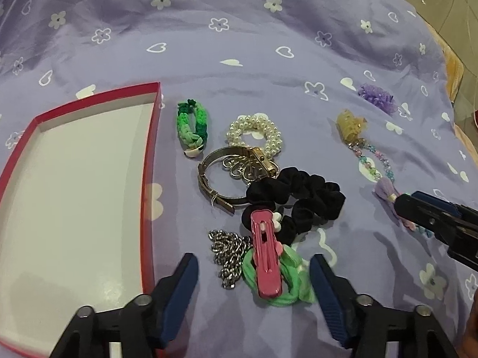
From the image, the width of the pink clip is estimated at 1.9 cm.
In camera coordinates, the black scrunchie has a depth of 16.5 cm.
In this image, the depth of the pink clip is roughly 13.4 cm.
